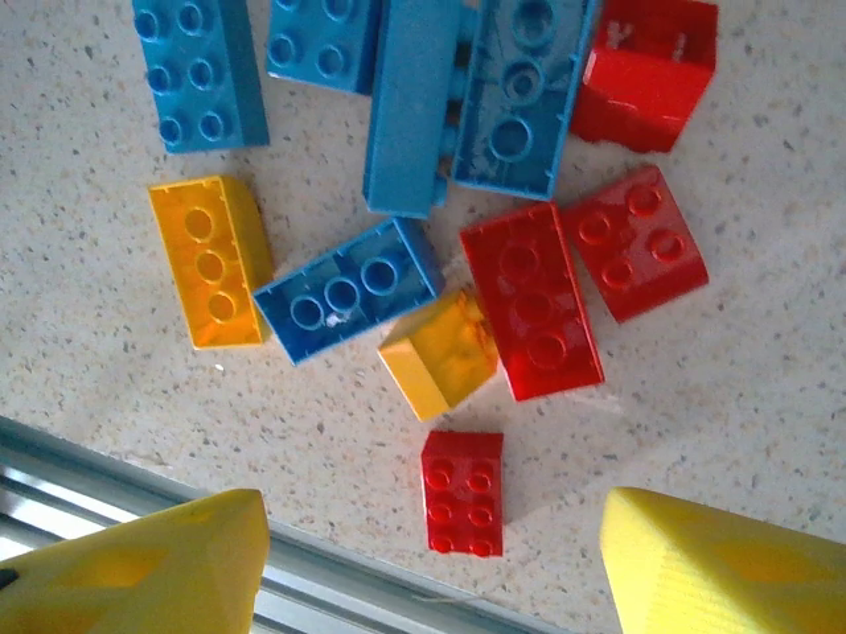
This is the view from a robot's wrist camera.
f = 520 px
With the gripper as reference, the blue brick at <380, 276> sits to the left.
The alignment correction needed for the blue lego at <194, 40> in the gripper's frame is 7.7 cm left and 8.1 cm up.
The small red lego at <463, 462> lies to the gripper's right.
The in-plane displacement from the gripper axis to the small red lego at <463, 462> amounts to 1.3 cm right and 6.6 cm down.
